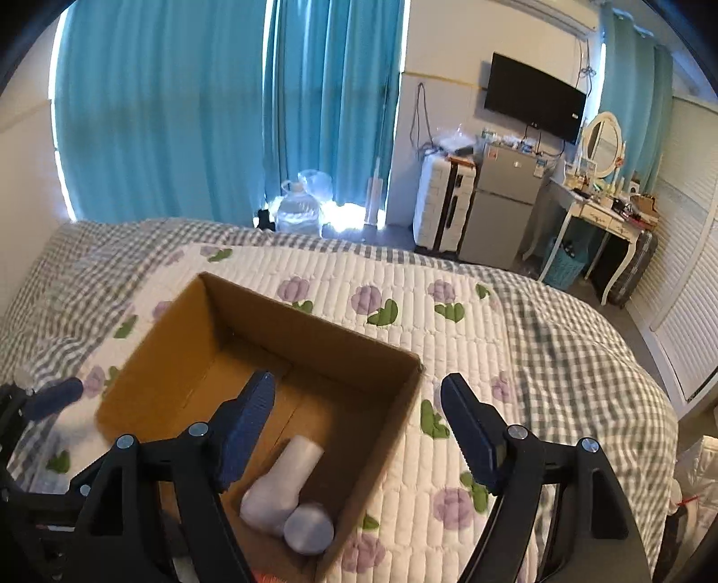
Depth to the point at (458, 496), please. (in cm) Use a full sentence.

The camera is separated from the point at (458, 496) by 20.9 centimetres.

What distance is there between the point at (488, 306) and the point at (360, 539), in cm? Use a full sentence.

In the real scene, the point at (488, 306) and the point at (360, 539) are separated by 34.2 centimetres, point to point.

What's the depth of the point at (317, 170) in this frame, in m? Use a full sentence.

Relative to the camera, the point at (317, 170) sits at a depth of 1.952 metres.

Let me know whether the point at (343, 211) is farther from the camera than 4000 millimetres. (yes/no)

no

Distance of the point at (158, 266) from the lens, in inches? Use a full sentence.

Along the camera's viewing axis, the point at (158, 266) is 14.7 inches out.

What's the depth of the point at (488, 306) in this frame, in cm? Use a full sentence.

In this image, the depth of the point at (488, 306) is roughly 37.6 centimetres.

